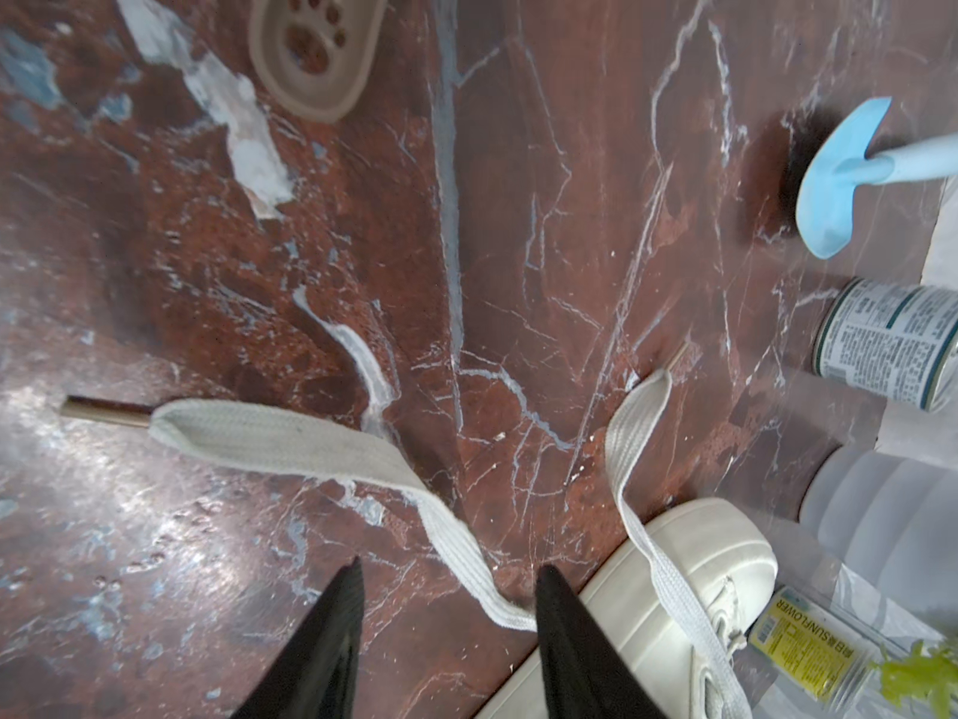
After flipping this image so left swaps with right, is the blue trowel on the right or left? left
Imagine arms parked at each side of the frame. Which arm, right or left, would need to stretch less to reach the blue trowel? right
